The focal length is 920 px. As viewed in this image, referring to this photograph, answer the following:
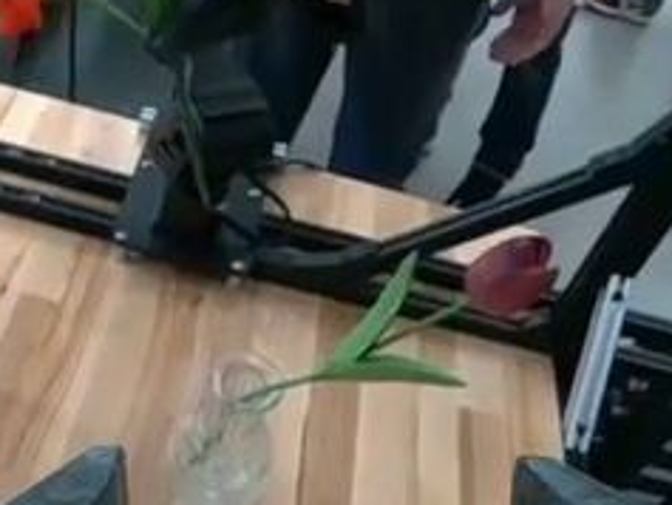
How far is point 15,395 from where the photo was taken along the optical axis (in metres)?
0.67

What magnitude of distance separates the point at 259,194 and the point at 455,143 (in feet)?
5.78

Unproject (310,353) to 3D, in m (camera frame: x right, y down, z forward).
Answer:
(-0.024, 0.088, 0.795)

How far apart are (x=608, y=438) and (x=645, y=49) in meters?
2.80

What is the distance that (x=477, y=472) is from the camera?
0.75m

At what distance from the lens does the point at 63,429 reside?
0.66 meters

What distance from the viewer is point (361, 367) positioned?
0.54 m

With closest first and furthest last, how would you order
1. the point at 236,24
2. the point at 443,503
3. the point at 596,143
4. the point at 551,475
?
1. the point at 551,475
2. the point at 236,24
3. the point at 443,503
4. the point at 596,143

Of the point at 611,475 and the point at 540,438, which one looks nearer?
the point at 540,438

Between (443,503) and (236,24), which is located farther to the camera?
(443,503)

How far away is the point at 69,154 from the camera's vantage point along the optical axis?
34.47 inches

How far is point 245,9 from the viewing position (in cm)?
54.2

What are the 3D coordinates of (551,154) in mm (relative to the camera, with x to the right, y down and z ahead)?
(610, -275, 2744)

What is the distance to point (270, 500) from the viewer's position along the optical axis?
2.205ft

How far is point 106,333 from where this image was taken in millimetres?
744

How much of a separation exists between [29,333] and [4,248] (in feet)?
0.33

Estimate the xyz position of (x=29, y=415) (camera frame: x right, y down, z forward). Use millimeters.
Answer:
(-230, 122, 664)

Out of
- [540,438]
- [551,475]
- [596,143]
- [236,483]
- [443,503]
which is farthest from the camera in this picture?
[596,143]

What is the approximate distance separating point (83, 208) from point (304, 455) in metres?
0.31

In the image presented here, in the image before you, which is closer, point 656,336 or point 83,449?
point 83,449

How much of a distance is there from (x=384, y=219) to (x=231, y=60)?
0.837 feet

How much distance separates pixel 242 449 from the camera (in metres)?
0.62
